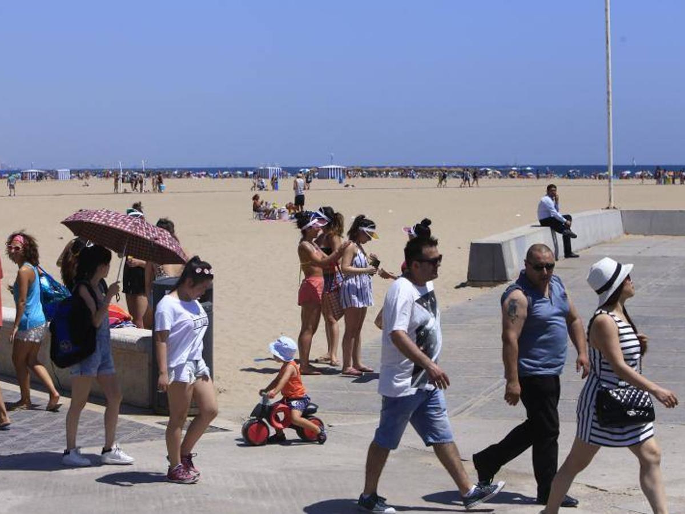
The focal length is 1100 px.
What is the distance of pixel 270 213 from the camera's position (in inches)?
1470

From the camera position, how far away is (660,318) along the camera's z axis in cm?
1352

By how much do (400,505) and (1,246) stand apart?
2175 cm

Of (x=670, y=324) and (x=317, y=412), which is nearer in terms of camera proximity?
(x=317, y=412)

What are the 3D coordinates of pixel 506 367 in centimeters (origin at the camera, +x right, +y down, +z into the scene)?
(91, 61, 612)

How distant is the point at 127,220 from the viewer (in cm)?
726

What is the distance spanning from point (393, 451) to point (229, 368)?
3592 millimetres

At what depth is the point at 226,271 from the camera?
20.4 meters

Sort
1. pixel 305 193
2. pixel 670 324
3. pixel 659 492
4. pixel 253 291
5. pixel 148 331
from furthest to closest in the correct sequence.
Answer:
pixel 305 193
pixel 253 291
pixel 670 324
pixel 148 331
pixel 659 492

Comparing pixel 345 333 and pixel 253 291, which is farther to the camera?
pixel 253 291

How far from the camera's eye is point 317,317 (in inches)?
416

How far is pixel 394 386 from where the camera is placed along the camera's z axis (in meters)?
6.02

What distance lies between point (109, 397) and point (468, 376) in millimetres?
4288

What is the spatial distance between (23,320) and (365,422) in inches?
112

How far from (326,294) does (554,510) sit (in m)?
4.93

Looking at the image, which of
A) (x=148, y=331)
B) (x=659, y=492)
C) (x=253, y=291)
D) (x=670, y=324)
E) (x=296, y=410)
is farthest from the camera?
(x=253, y=291)

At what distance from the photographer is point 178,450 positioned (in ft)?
22.0

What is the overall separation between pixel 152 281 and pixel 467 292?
714cm

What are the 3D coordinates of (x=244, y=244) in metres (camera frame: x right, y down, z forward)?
(-2.38, -0.30, 26.67)

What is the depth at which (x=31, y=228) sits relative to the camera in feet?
110

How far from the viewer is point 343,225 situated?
33.7 ft

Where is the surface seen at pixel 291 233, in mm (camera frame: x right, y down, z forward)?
(-1386, -650, 30217)
